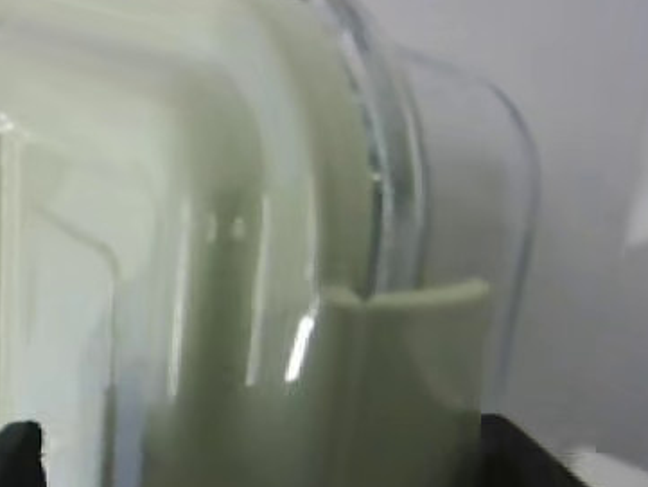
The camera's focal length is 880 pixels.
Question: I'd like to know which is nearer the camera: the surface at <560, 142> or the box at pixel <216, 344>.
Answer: the box at pixel <216, 344>

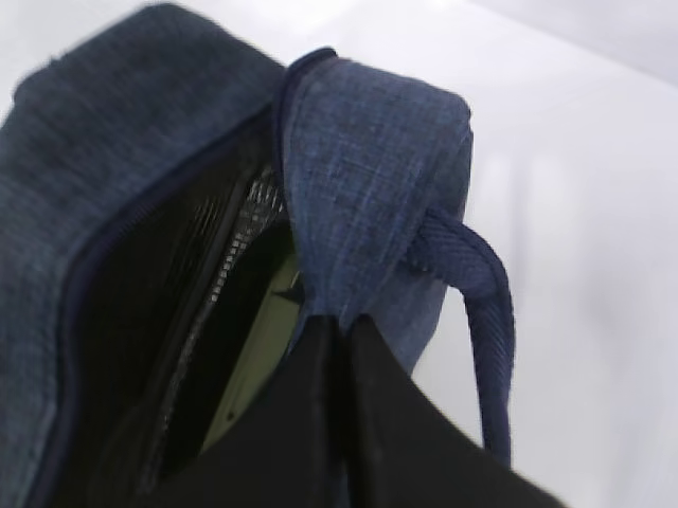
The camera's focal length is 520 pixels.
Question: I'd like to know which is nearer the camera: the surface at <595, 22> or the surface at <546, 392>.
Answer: the surface at <546, 392>

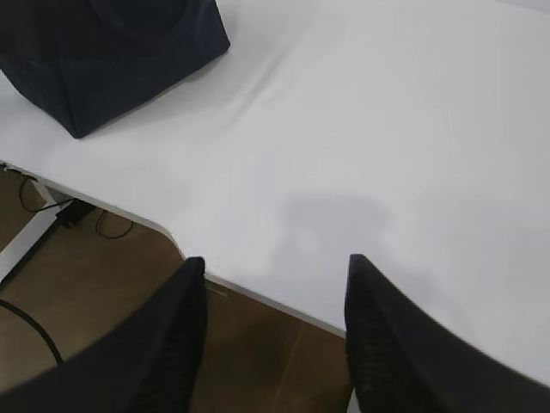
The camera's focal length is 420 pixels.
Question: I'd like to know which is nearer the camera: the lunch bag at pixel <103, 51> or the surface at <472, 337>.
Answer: the surface at <472, 337>

